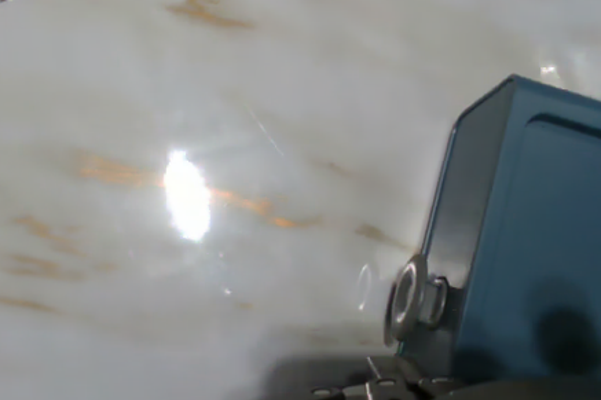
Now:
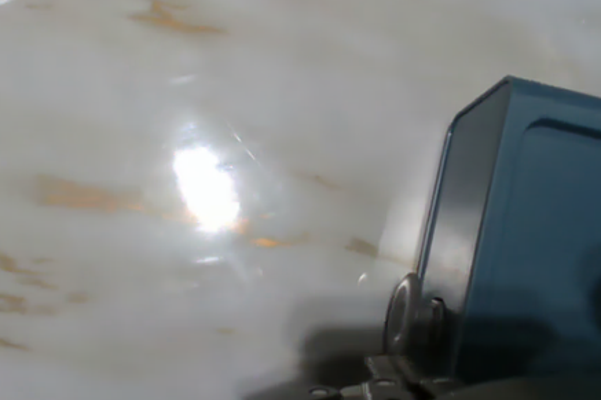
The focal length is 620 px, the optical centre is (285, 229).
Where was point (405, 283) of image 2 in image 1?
[410, 266]
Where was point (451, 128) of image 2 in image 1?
[456, 125]
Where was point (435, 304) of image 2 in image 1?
[439, 283]
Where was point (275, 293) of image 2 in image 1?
[288, 270]
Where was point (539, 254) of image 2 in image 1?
[536, 235]
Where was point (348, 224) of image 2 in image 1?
[358, 210]
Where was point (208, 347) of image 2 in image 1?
[224, 317]
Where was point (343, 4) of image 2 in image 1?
[361, 9]
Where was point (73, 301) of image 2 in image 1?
[100, 268]
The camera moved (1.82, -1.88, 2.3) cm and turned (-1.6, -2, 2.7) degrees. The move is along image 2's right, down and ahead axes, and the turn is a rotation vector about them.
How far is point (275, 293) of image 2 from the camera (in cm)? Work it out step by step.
Match in image 1: (288, 270)
Lens distortion: small
With the camera's turn undone = (288, 270) rotated by (1.6, 2, -2.7) degrees = (311, 252)
Shift in y = 252 − 293 = -41 px
Pixels from centre = 252 − 229 = 23 px
Depth = (focal length × move down − pixels from centre × move ahead) ÷ shift = (620 × (-1.88) − 23 × 2.3) ÷ (-41) = (-1165.6 − 52.9) ÷ (-41) = -1218.5 ÷ (-41) = 29.7 cm
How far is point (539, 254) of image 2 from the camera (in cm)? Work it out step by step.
Match in image 1: (536, 235)
Lens distortion: small
With the camera's turn undone = (536, 235) rotated by (1.6, 2, -2.7) degrees = (561, 205)
Shift in y = 205 − 254 = -49 px
Pixels from centre = 205 − 229 = -24 px
Depth = (focal length × move down − pixels from centre × move ahead) ÷ shift = (620 × (-1.88) − (-24) × 2.3) ÷ (-49) = (-1165.6 − (-55.2)) ÷ (-49) = -1110.4 ÷ (-49) = 22.7 cm
